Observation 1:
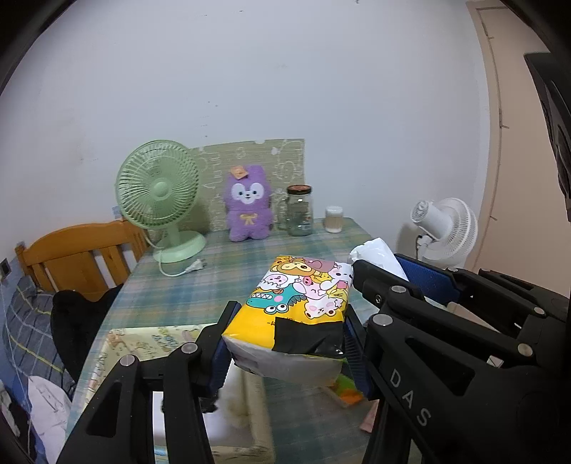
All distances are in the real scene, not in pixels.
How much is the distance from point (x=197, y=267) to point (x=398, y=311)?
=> 507 millimeters
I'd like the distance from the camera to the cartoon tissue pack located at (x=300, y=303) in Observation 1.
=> 102 millimeters
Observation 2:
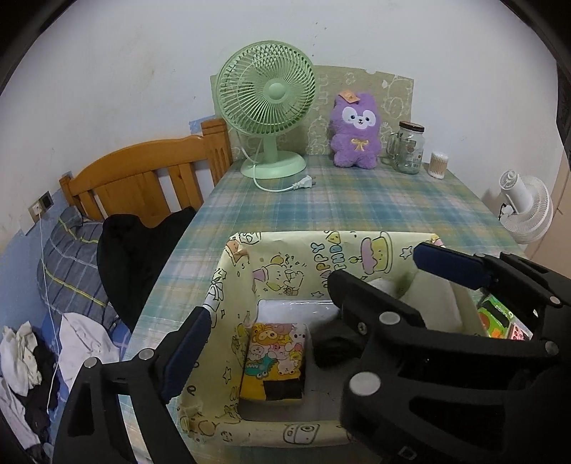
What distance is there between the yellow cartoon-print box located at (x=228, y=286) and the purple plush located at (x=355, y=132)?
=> 506 millimeters
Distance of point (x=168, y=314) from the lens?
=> 238 millimeters
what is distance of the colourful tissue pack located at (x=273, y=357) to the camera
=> 168 millimeters
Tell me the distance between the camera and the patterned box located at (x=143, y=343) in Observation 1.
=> 221 millimeters
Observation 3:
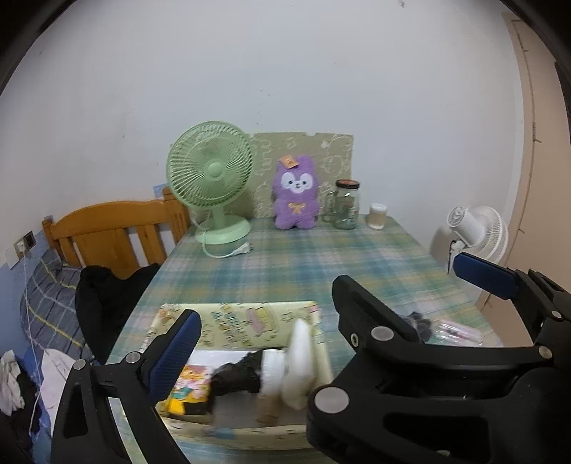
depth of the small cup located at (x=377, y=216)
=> 634 millimeters
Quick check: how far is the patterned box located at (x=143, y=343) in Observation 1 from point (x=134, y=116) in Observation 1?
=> 660 millimeters
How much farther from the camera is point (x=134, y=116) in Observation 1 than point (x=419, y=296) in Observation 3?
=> 86 millimeters
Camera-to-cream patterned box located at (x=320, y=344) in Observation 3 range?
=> 200 millimeters
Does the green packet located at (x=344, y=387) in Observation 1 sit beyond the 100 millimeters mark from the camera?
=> Yes
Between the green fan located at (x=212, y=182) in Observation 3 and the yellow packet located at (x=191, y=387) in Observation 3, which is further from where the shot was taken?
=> The green fan
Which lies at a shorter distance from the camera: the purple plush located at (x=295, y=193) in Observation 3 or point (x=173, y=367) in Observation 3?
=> Point (x=173, y=367) in Observation 3
